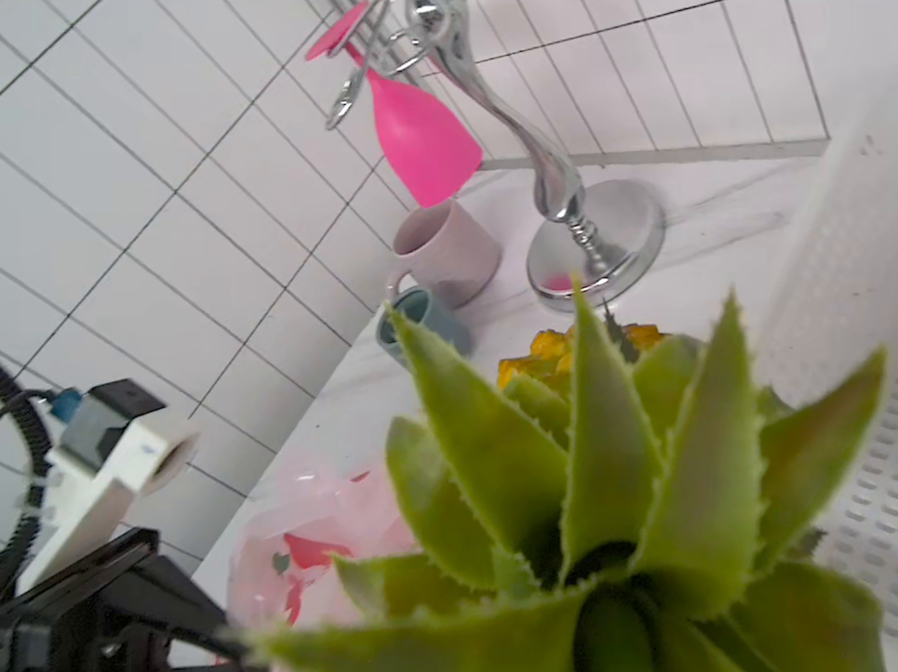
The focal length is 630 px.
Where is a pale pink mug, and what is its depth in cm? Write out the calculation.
Location: (445, 249)
Edges: (393, 247), (498, 260)
Span in the image = √((498 - 393)² + (260 - 247)²) = 106 px
True span ≈ 12.2 cm
Depth = focal length × true span / span in the image = 630 × 12.2 / 106 = 72.5 cm
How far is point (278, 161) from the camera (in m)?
0.779
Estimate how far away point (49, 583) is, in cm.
27.9
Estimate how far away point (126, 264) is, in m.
0.671
